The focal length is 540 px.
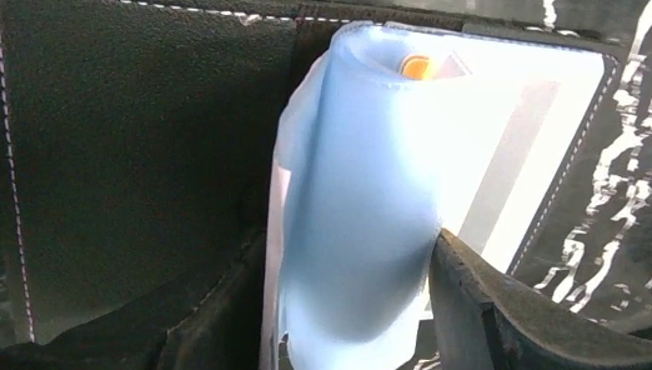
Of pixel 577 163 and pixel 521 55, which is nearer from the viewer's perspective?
pixel 521 55

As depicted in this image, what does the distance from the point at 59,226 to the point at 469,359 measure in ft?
0.321

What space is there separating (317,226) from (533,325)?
0.191 ft

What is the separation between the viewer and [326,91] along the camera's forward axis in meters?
0.113

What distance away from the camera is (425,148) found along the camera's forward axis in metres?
0.113

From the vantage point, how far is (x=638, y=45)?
0.516ft

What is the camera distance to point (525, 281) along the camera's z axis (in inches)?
8.29

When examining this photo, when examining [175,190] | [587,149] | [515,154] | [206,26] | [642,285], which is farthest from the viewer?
[642,285]

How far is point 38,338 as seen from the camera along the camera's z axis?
0.148m

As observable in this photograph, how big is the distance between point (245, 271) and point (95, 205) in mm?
45

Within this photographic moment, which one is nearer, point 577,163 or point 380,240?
point 380,240

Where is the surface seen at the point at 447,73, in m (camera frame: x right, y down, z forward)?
(0.027, -0.024, 0.116)

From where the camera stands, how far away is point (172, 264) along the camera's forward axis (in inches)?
5.85

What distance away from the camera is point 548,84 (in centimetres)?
14.5

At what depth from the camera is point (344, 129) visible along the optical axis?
0.369 feet

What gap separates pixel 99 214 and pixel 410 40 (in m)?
0.084

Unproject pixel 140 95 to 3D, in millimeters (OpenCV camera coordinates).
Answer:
(-40, -19, 119)
